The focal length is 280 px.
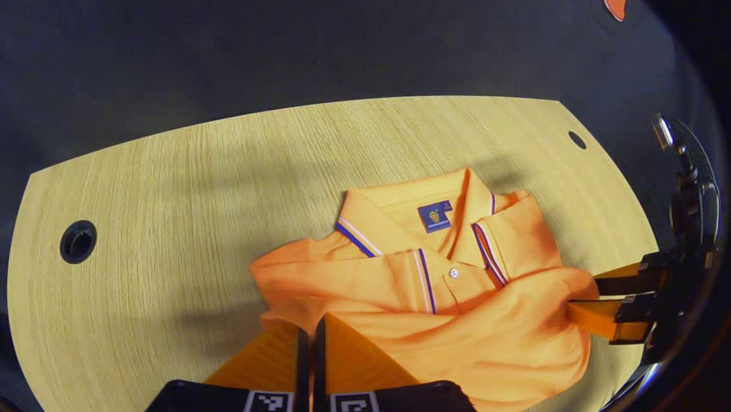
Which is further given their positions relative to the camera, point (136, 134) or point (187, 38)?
point (136, 134)

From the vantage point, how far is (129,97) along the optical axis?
0.178 m

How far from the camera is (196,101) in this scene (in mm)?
232

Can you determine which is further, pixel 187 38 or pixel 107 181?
pixel 107 181

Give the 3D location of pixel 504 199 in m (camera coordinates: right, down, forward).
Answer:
(0.172, -0.008, 0.308)

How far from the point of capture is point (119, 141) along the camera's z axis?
0.223m

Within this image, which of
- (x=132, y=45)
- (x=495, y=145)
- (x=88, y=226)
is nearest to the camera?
(x=132, y=45)

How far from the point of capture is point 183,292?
0.187 m

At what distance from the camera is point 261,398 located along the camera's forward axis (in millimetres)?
59

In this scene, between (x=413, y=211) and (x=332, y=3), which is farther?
(x=413, y=211)

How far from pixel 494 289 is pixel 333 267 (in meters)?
0.164

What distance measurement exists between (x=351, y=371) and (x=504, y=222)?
25.9 centimetres

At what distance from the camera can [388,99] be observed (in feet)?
1.156

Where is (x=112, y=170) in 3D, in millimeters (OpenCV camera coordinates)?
(-290, -48, 220)

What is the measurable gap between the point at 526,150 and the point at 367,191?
296mm

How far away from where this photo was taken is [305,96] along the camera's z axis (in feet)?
0.973

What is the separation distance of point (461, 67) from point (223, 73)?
0.299 metres

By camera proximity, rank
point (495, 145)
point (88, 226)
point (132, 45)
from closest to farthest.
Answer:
point (132, 45) < point (88, 226) < point (495, 145)

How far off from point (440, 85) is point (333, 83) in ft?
0.537

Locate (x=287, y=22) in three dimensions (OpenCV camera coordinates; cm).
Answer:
(-5.8, -18.2, 18.4)

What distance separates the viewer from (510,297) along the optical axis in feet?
0.773

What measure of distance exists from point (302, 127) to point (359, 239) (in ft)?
0.533

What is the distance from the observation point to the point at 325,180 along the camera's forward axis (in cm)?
27.4
